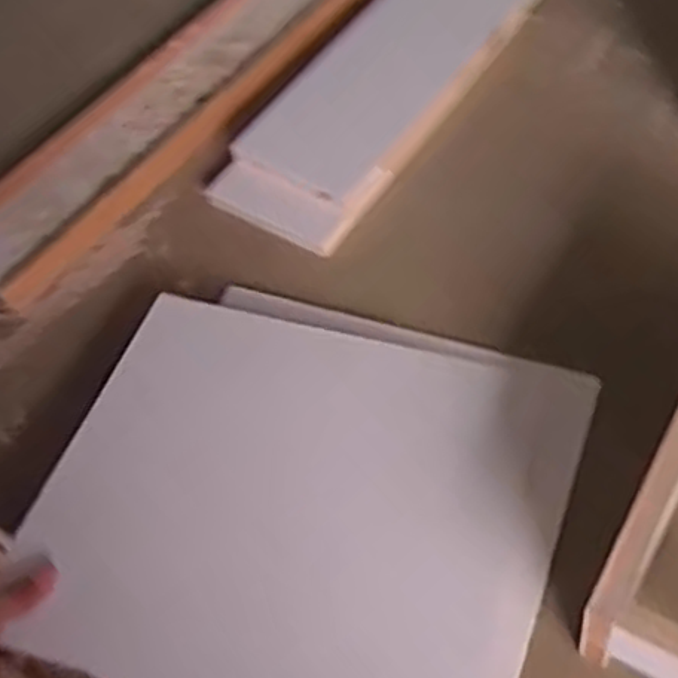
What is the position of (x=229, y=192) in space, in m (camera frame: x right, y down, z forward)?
(-0.100, -0.139, 0.848)

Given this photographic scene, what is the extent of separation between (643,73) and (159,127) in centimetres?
49.2

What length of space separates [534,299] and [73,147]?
476mm

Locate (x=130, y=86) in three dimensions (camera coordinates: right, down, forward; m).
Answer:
(-0.214, -0.263, 0.945)

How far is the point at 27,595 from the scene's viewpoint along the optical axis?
2.056 ft

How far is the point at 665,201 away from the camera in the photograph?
79.5cm

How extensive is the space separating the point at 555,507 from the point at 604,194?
1.036 feet

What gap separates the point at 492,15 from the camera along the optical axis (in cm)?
89.9

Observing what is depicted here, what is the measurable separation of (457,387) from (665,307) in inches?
9.31

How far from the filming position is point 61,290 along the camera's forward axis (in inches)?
33.30

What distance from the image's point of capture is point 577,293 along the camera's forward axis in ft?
2.648

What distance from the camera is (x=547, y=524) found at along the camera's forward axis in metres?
0.634

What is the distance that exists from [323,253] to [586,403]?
0.282m

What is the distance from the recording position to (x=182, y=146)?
36.12 inches

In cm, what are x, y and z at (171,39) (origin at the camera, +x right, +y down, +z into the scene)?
(-17.8, -32.4, 97.5)

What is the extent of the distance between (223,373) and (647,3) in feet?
1.996

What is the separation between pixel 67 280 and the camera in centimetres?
86.1

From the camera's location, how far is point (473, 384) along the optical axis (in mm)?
697
